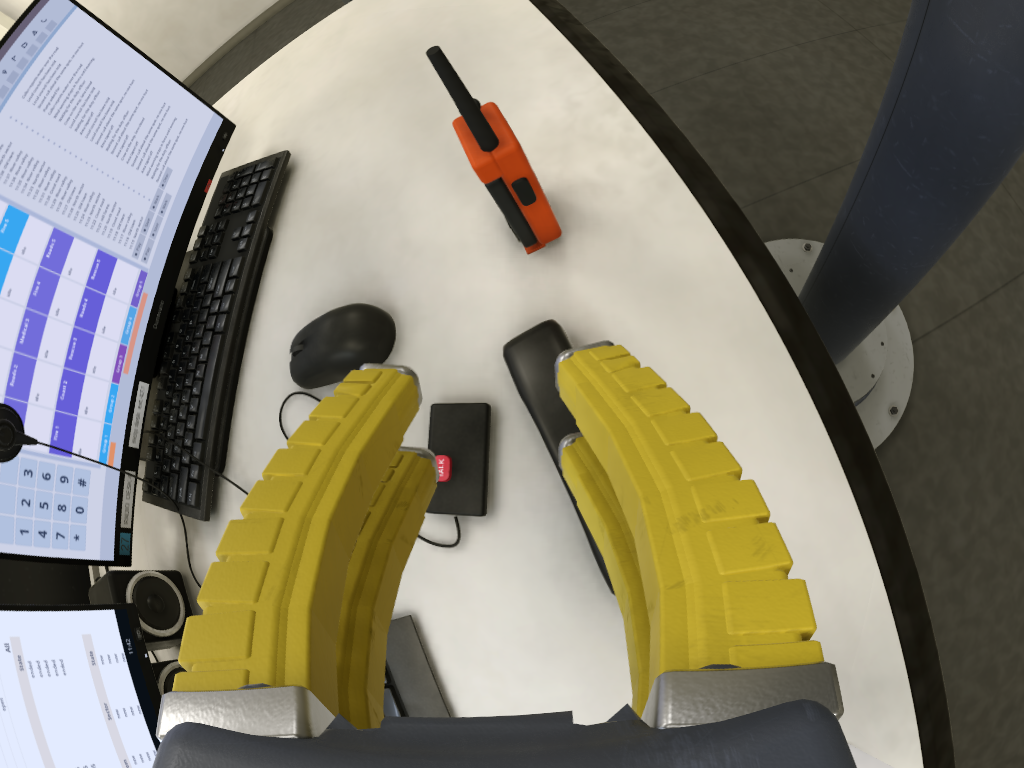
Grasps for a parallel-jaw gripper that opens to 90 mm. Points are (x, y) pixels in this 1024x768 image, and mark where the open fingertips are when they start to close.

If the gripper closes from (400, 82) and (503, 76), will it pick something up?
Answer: Yes

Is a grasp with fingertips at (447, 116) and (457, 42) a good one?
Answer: Yes

